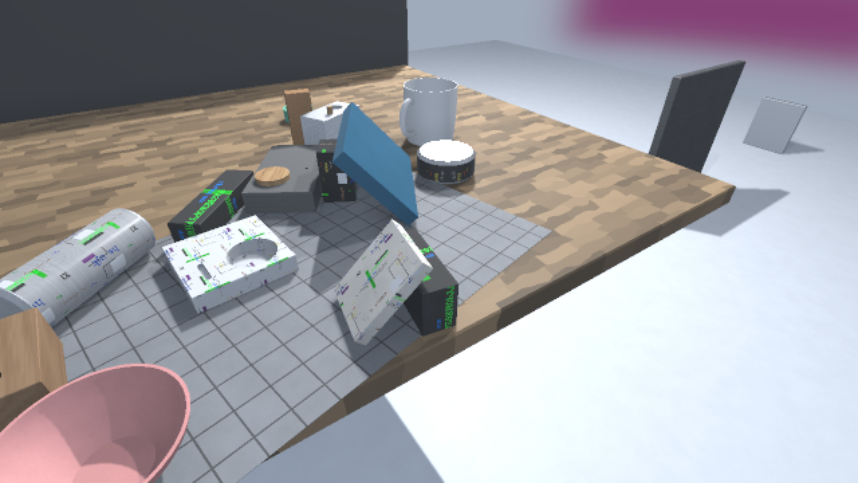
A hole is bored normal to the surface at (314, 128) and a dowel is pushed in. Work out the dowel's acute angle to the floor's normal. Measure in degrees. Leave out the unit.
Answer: 90
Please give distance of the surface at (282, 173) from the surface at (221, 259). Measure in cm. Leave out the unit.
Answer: 16.1
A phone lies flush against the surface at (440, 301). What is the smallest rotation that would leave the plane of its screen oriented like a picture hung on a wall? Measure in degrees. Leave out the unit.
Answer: 0
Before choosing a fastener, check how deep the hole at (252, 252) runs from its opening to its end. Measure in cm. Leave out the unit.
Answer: 1.4
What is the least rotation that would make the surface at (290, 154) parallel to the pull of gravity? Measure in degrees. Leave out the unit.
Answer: 90
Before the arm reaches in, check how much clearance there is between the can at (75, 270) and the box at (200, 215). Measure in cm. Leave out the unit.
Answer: 1.4
